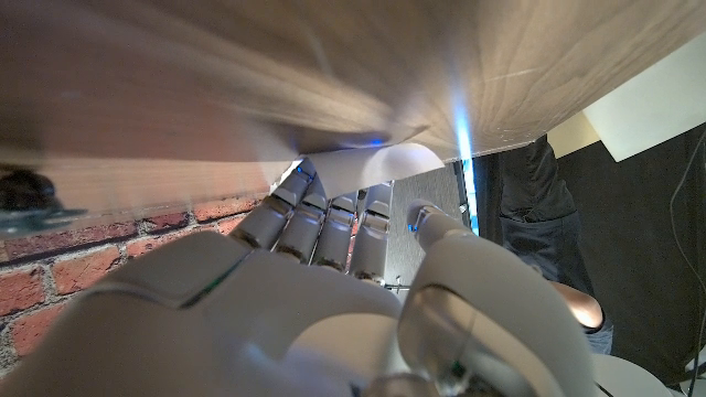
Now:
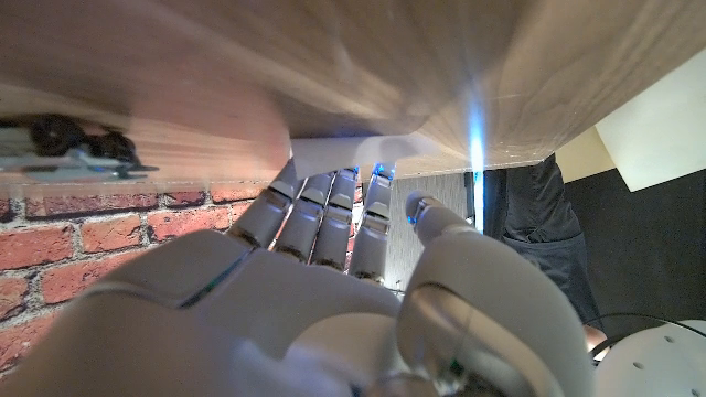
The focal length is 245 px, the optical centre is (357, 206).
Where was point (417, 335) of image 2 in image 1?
on the gripper
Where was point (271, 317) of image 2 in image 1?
on the gripper
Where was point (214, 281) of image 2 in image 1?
on the gripper
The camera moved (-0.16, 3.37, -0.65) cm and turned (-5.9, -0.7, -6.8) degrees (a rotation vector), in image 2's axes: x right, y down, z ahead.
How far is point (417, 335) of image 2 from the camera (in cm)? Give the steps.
In image 1: it moves with the camera, so can't triangulate
Depth ≈ 5.4 cm
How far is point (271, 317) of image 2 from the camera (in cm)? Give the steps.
In image 1: it moves with the camera, so can't triangulate
Depth ≈ 5.9 cm
